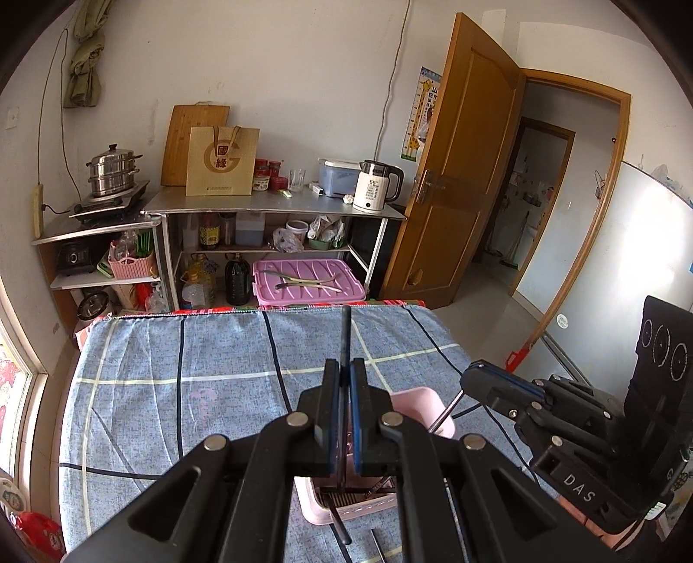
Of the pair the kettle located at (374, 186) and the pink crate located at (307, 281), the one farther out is the pink crate.
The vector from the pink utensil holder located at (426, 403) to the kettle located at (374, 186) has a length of 41.7 inches.
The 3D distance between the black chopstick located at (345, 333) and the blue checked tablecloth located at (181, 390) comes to 13.1 inches.
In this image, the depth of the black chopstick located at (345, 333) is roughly 5.5 inches.
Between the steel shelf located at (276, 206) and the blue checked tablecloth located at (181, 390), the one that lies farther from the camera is the steel shelf.
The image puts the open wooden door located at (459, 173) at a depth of 50.2 inches.
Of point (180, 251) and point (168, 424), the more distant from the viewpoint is point (180, 251).
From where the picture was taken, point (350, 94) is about 46.8 inches away.
